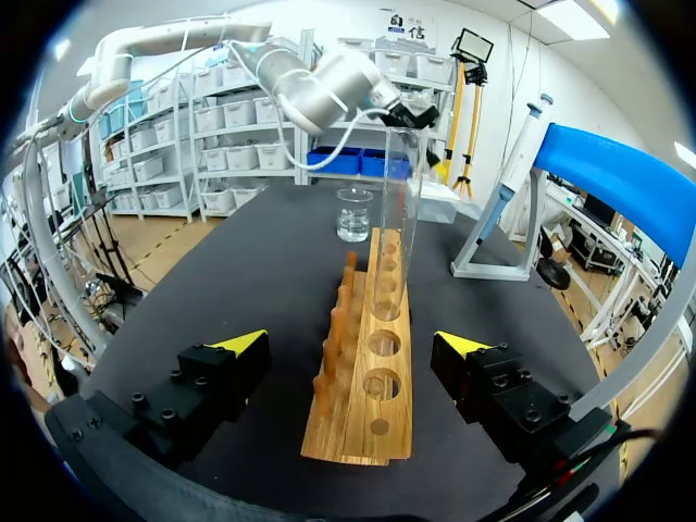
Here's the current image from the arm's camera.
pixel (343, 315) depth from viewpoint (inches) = 9.3
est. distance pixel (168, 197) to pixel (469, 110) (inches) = 138.9
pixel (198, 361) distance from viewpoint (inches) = 2.4
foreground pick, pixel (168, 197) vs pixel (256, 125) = pixel (256, 125)
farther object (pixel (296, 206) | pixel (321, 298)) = pixel (296, 206)
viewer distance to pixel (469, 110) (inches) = 67.8
